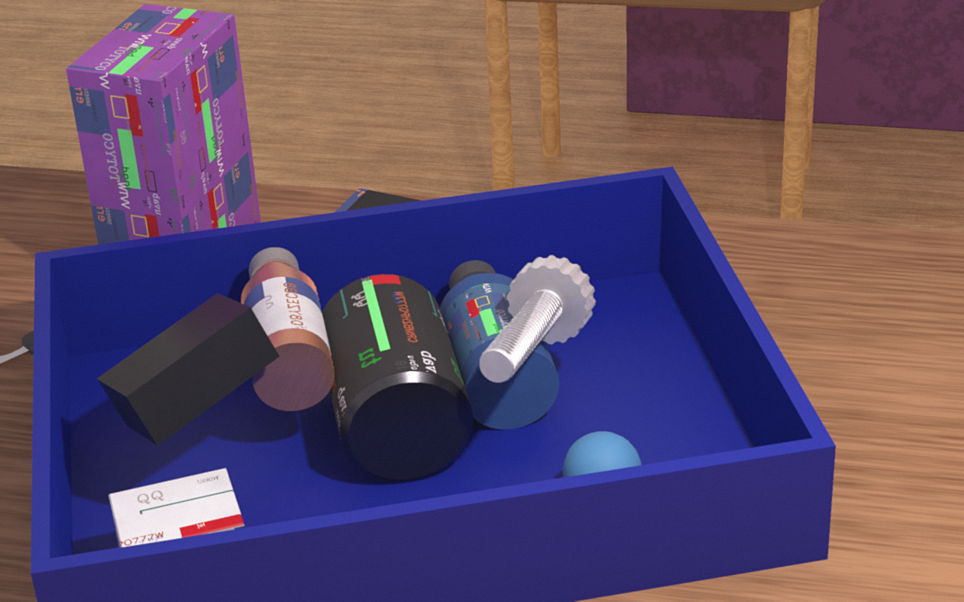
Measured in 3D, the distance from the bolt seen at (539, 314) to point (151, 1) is 257.3 cm.
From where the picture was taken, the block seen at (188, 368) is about 99.6 cm away.
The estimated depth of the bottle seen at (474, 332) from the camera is 108.6 cm.
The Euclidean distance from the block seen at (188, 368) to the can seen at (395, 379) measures 11.0 cm.
